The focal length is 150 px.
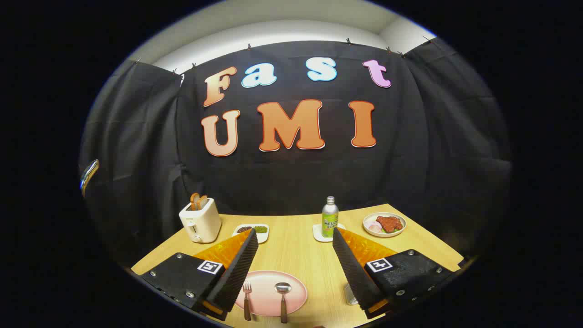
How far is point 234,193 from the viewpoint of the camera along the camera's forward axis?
0.877m

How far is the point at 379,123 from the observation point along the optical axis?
28.66 inches

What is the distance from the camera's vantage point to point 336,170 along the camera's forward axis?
2.627 feet

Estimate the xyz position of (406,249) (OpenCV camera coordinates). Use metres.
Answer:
(0.379, 0.311, 0.328)

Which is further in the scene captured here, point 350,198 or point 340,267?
point 350,198

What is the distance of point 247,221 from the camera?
27.04 inches

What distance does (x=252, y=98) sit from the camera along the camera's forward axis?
2.451ft

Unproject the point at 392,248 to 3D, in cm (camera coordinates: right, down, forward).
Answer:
(33.4, 31.0, 36.2)

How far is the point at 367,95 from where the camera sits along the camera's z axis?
0.696 m

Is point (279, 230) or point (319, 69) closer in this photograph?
point (279, 230)

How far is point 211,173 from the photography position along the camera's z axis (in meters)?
0.864

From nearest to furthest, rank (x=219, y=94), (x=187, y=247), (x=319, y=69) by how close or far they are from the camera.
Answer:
(x=187, y=247)
(x=319, y=69)
(x=219, y=94)

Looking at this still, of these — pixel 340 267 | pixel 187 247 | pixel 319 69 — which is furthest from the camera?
pixel 319 69

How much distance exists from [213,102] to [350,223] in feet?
3.641

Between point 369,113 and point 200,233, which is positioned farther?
point 369,113

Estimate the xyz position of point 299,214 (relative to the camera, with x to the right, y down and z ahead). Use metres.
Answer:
(0.023, 0.305, 0.862)

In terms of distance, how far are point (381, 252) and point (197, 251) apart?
61.4 cm

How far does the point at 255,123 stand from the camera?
0.778 metres

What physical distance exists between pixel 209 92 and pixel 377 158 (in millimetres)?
1172

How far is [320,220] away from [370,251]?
2.063 ft

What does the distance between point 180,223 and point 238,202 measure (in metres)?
0.523

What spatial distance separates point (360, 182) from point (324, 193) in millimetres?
219

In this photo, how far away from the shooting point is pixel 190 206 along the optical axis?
20.20 inches
